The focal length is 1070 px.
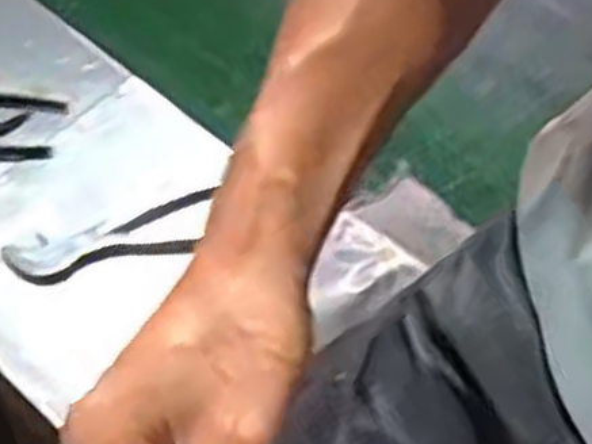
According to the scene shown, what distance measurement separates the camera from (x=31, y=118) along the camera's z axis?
2.504ft

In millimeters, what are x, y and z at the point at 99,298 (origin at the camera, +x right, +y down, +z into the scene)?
(-129, 50, 694)

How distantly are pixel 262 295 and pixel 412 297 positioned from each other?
13.9cm

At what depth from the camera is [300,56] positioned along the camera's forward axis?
399mm

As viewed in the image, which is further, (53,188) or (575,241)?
(53,188)

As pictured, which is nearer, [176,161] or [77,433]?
[77,433]

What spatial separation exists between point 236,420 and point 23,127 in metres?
0.466

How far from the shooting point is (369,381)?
48.1 cm

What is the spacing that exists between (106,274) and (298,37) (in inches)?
13.15

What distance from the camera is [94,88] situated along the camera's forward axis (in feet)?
2.568

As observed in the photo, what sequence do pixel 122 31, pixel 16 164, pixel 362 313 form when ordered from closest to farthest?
pixel 362 313 < pixel 16 164 < pixel 122 31

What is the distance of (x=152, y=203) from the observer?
0.723 meters

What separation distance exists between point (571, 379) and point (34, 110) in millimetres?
489

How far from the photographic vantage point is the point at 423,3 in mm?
414

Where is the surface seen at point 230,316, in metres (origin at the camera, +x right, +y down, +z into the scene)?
(-0.022, 0.032, 0.362)

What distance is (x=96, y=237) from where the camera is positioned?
704mm

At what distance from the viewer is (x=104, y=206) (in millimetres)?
715

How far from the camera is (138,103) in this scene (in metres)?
0.774

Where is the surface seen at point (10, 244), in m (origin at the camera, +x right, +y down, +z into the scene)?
(-0.190, 0.015, 0.697)

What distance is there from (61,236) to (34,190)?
5.1 centimetres

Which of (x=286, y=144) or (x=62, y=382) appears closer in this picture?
(x=286, y=144)

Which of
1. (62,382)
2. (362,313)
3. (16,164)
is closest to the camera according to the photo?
(362,313)

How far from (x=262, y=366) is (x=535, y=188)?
168mm
